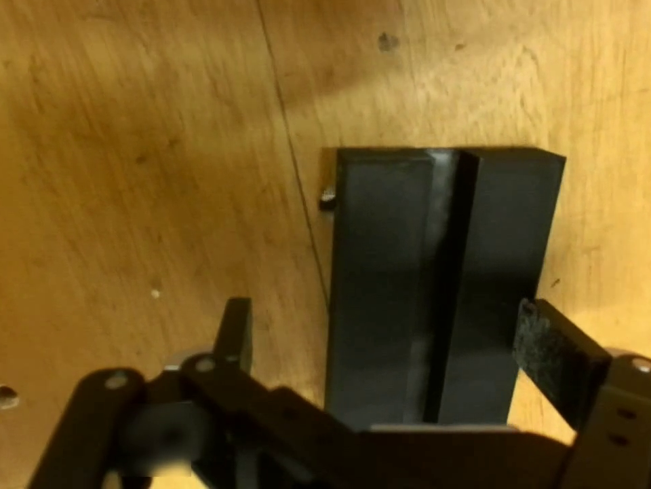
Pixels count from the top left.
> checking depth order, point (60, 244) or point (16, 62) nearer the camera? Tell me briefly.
Should be point (16, 62).
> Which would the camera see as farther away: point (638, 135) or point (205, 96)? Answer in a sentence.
Point (638, 135) is farther.
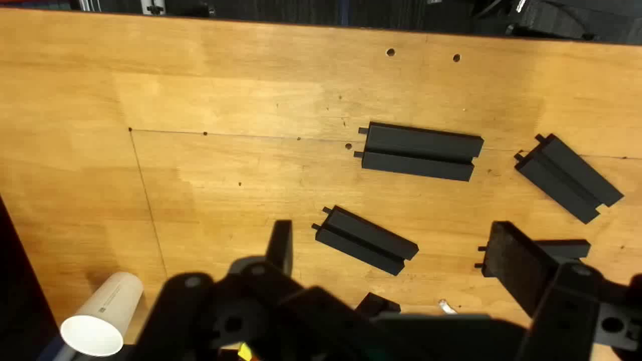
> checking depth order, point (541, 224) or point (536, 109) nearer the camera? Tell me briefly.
Should be point (536, 109).
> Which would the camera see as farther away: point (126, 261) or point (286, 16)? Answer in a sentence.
Point (286, 16) is farther.
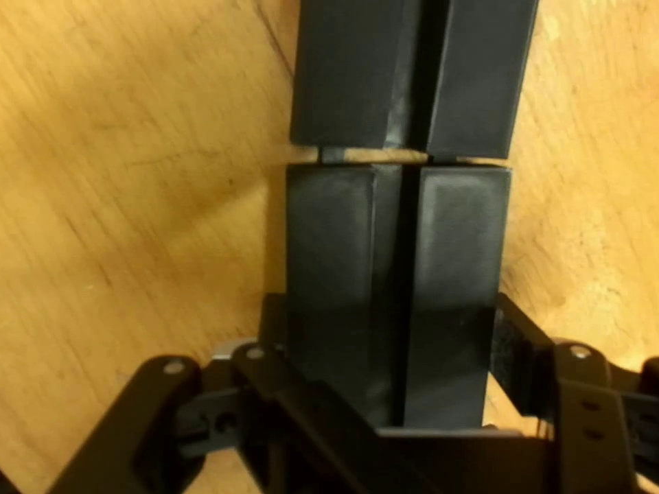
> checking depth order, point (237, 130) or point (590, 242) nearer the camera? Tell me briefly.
Should be point (237, 130).
